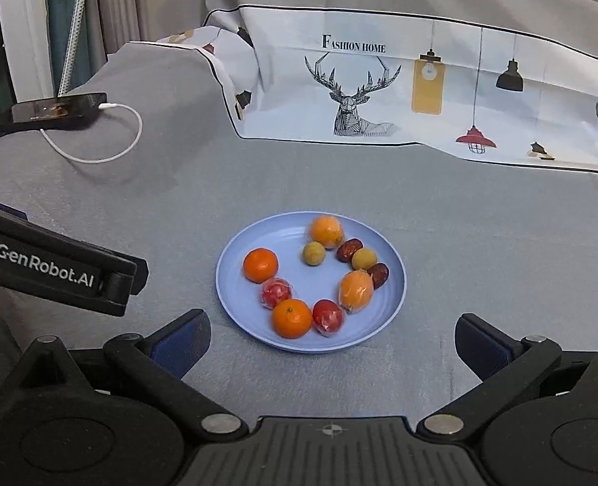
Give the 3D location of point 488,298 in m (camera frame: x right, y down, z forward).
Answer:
(0.209, 0.064, 0.381)

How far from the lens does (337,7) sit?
25.24 inches

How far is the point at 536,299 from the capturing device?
0.37 meters

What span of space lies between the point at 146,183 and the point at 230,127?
0.24m

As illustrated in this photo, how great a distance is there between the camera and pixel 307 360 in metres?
0.34

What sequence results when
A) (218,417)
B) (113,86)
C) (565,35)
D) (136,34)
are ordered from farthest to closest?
(136,34) → (565,35) → (113,86) → (218,417)

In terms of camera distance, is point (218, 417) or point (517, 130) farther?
point (517, 130)

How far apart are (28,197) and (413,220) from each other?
0.46 m

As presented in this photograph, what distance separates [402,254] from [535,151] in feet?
1.37

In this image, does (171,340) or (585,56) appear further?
(585,56)

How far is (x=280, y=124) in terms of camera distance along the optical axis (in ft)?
2.26

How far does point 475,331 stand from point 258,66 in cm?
70.4

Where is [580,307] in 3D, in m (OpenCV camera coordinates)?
(0.332, 0.083, 0.355)

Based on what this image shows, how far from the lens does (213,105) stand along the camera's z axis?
1.926 ft

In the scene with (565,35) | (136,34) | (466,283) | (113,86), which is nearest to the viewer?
(466,283)

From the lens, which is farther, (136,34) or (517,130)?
(136,34)

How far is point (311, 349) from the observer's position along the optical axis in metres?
0.33

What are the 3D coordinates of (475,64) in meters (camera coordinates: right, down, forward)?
(0.334, -0.342, 0.611)

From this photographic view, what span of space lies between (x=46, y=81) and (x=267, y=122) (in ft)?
2.52

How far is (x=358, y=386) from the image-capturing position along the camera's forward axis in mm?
314

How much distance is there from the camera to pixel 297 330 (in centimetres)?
34.0

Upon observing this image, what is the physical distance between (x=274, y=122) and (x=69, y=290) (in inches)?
24.89

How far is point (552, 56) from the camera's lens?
0.54 metres
